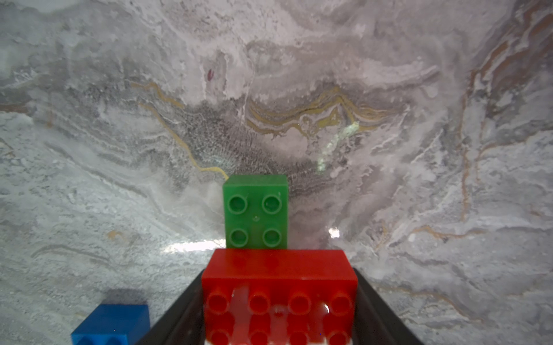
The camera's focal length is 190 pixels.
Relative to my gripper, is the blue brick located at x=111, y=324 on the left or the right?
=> left
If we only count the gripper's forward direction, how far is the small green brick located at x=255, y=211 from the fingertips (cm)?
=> 1.2cm
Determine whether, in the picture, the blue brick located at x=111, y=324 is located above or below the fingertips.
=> below
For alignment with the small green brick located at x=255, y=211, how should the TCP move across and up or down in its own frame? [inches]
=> left 0.4in / up 1.1in
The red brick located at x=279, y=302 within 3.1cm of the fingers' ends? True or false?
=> true
